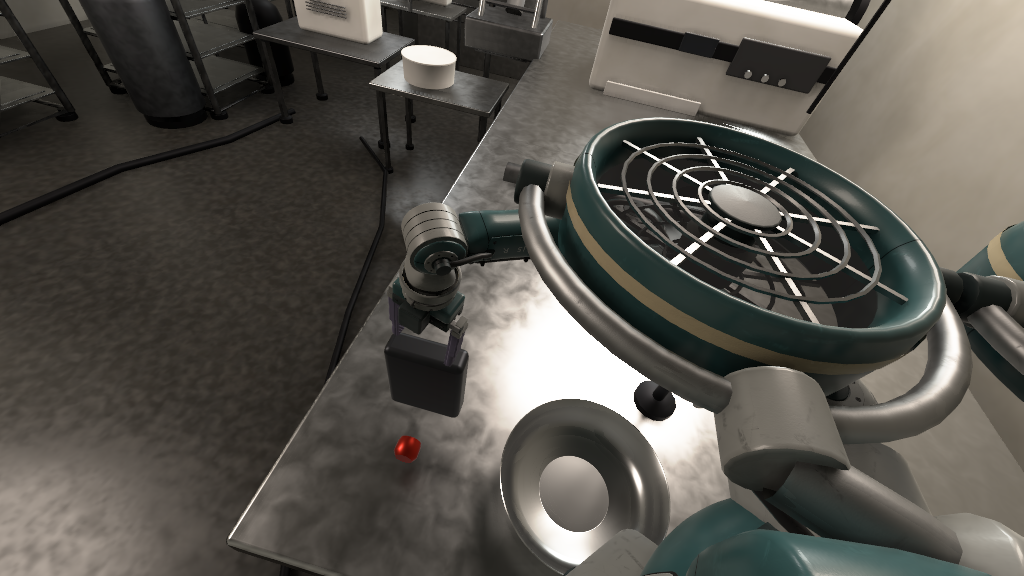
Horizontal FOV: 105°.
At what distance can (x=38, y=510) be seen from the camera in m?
1.35

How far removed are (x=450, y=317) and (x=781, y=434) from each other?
35.8 cm

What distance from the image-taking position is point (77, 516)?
1.36 meters

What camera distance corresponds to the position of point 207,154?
2859mm

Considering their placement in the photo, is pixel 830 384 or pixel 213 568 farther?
pixel 213 568

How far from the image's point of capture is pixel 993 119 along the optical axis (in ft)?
6.55

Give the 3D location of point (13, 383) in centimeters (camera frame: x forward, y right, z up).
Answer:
(162.0, -202.6, -38.8)

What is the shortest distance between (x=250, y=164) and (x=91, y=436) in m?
1.98

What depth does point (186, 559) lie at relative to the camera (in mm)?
1324

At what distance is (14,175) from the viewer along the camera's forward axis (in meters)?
2.43

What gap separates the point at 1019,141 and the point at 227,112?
16.351ft

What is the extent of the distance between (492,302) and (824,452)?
38.62 inches

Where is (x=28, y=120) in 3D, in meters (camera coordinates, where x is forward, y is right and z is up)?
(2.827, -3.430, 1.188)

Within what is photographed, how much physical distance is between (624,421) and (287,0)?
17.677 feet

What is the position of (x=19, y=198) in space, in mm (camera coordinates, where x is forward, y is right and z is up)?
(2310, -2855, 519)

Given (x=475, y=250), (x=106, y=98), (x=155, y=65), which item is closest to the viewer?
(x=475, y=250)

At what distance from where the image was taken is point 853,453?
251 millimetres

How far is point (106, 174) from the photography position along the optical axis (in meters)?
2.52

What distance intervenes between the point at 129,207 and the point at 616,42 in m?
3.00

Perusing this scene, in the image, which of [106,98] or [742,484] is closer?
[742,484]

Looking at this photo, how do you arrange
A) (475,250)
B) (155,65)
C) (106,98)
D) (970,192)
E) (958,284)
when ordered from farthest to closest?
(106,98)
(155,65)
(970,192)
(475,250)
(958,284)

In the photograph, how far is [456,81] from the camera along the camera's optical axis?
8.989 ft

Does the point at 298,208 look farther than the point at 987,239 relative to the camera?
Yes
